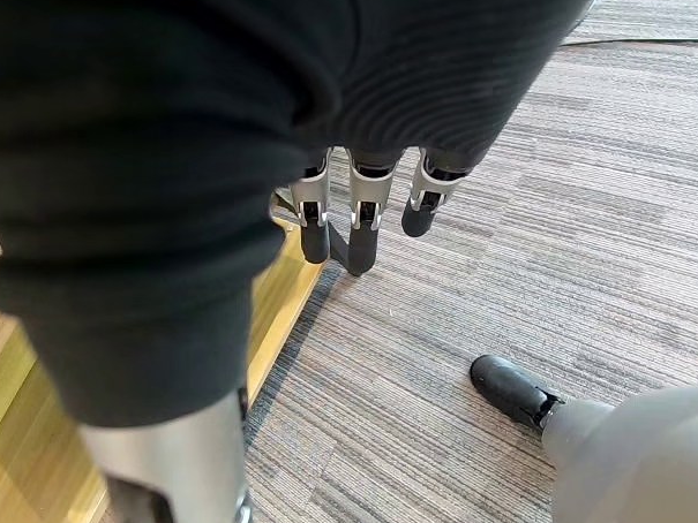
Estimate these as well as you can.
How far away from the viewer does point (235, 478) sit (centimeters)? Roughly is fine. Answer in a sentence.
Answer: The distance between the lens and point (235, 478) is 7 cm.
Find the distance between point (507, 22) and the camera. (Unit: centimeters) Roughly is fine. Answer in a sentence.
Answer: Point (507, 22) has a depth from the camera of 5 cm.
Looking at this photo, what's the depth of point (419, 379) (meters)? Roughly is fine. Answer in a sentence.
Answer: The distance from the camera to point (419, 379) is 0.56 m.
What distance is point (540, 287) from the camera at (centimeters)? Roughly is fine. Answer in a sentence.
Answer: The distance between the lens and point (540, 287) is 55 cm.
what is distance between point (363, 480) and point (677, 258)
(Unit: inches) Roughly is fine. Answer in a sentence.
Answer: In the real scene, point (363, 480) and point (677, 258) are separated by 22 in, point to point.
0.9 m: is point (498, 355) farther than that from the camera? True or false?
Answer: false
